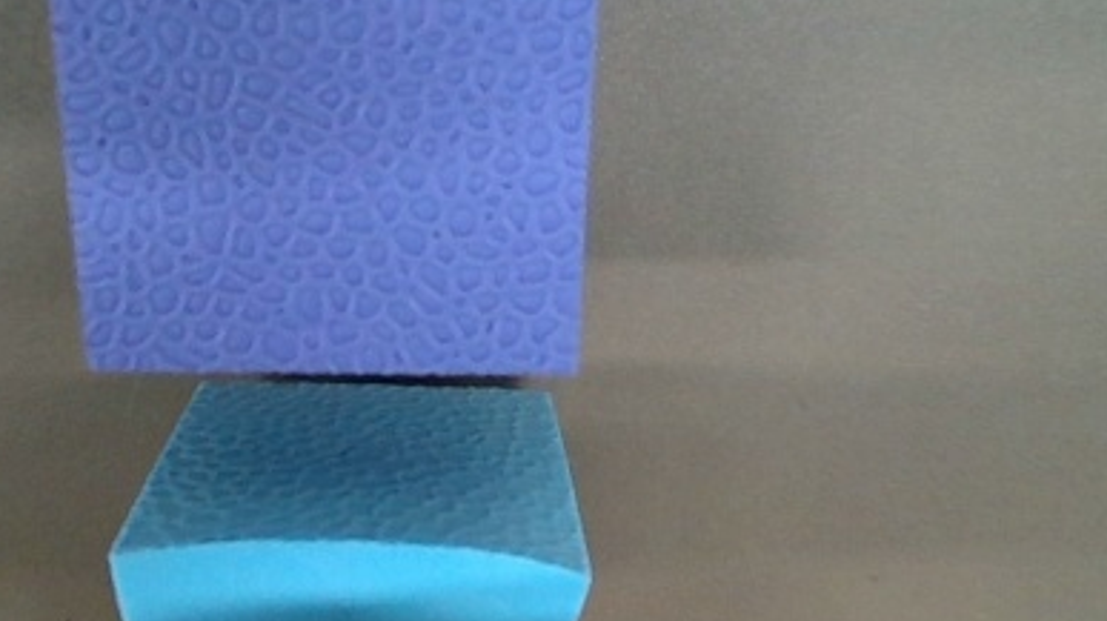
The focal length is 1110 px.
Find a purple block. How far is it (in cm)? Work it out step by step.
Location: (327, 58)
Edge pixels: (64, 115), (587, 115)
Size in pixels = 587 − 64 = 523 px
Real size ≈ 5.6 cm
Distance from the camera = focal length × real size / size in pixels = 1110 × 5.6 / 523 = 11.9 cm
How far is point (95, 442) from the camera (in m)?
0.205
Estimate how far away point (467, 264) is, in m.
0.124
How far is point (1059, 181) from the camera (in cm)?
18.5
